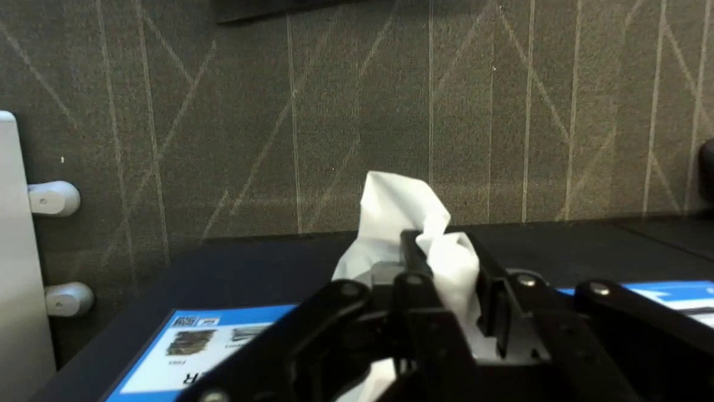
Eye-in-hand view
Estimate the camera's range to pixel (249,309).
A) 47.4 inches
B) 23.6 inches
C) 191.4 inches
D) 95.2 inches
B
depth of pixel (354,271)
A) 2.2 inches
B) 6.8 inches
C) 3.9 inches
B
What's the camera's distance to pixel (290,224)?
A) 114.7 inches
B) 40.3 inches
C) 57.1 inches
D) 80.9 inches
B
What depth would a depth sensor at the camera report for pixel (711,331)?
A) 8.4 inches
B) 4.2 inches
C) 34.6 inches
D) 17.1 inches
B
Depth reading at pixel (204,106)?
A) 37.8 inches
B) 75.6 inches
A
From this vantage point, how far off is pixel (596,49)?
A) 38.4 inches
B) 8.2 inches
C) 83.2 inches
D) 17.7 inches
A
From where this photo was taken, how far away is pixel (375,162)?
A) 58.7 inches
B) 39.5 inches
B
